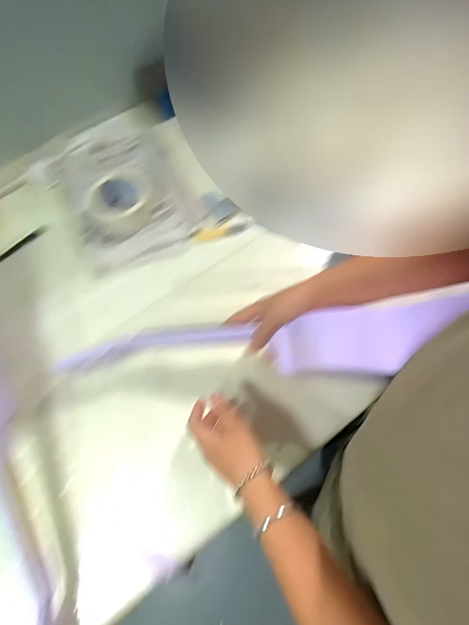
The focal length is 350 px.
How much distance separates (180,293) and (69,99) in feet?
2.215

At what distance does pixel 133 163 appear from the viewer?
2.158 ft

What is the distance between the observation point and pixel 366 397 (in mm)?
481

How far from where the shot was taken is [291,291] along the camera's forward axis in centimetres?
43.8

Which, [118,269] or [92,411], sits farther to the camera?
[118,269]

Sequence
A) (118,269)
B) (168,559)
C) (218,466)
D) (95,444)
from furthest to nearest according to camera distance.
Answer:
(118,269)
(95,444)
(168,559)
(218,466)

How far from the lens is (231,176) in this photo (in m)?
0.784

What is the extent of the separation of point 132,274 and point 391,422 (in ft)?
1.602

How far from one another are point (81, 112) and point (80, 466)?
870 millimetres

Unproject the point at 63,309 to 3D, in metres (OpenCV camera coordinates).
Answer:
(-0.291, -0.005, 0.589)

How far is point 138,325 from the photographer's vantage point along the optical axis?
557 mm

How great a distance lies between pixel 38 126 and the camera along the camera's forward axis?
93.2 centimetres

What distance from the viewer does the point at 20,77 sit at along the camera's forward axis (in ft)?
2.716

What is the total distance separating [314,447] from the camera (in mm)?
462

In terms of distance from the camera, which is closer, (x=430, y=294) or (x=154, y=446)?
(x=430, y=294)

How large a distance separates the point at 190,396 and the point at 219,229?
29.5 cm

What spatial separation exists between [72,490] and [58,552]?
0.069 metres

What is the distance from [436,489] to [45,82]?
3.551ft

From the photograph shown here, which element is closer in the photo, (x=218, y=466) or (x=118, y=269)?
(x=218, y=466)

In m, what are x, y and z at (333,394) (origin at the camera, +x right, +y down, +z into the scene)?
(0.138, 0.115, 0.483)

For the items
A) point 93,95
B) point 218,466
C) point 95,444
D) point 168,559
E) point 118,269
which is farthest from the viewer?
point 93,95

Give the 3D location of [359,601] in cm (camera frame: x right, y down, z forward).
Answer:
(9.8, 22.7, 27.2)

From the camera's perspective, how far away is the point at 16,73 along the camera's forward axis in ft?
2.675
